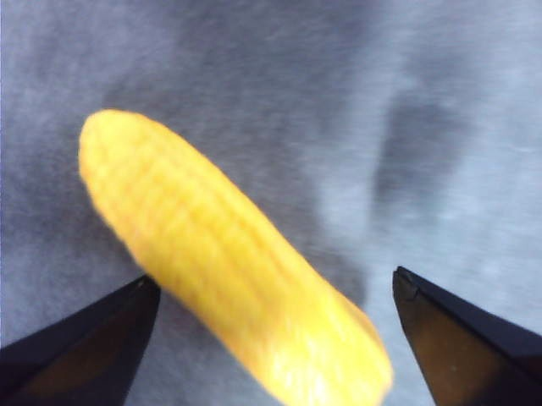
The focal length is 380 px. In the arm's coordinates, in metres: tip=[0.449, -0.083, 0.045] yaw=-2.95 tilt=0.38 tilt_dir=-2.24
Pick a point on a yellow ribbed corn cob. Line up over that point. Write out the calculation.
Yellow ribbed corn cob: at (187, 224)
Spot straight below the gripper: (277, 281)
Error right in the picture: about -0.030 m
Error up in the picture: about 0.023 m
Picture right, in the arm's axes = (cos(yaw), sin(yaw)) = (cos(-2.95), sin(-2.95)) = (-0.982, -0.190)
Picture up, in the arm's axes = (-sin(yaw), cos(yaw)) = (0.190, -0.982)
Move = error right * picture right + error up * picture up = -0.030 * (-0.982, -0.190) + 0.023 * (0.190, -0.982) = (0.034, -0.017) m
Goal = tip + move = (0.449, -0.083) + (0.034, -0.017) = (0.483, -0.100) m
Length of the move = sqrt(0.034^2 + (-0.017)^2) = 0.038 m
Lined up already (within 0.02 m)? 0.038 >= 0.02, so no
